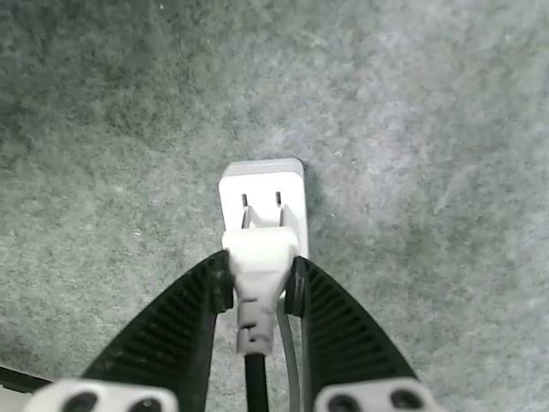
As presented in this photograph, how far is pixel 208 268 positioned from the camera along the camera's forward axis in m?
0.118

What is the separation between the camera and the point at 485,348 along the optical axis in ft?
0.659

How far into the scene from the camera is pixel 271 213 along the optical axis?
0.483 feet

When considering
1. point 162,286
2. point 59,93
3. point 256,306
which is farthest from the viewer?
point 162,286

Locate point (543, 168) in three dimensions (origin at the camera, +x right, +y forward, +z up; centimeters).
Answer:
(11.1, 15.8, 1.3)

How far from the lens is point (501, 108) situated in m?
0.148

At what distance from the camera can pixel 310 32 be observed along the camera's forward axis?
0.447ft

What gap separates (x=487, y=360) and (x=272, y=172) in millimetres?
159

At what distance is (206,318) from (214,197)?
0.071 meters

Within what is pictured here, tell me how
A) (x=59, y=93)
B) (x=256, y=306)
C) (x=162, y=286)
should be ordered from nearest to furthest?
(x=256, y=306) → (x=59, y=93) → (x=162, y=286)

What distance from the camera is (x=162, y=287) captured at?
0.605ft

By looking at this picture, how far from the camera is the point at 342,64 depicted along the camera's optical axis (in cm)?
14.1

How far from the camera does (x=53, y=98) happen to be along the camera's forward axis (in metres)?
0.146

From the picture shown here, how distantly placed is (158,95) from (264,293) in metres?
0.082

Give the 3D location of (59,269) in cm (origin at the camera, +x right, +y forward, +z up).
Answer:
(-9.7, 18.1, -3.1)

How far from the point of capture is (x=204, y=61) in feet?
0.460

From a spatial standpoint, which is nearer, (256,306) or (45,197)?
(256,306)

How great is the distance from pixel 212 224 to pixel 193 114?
4.8 centimetres

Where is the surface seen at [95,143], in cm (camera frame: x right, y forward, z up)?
(-6.9, 15.4, 2.3)

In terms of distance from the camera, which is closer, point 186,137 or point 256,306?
point 256,306

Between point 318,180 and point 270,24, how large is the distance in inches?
2.42

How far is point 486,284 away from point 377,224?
2.48 inches

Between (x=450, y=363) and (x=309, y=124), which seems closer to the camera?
(x=309, y=124)
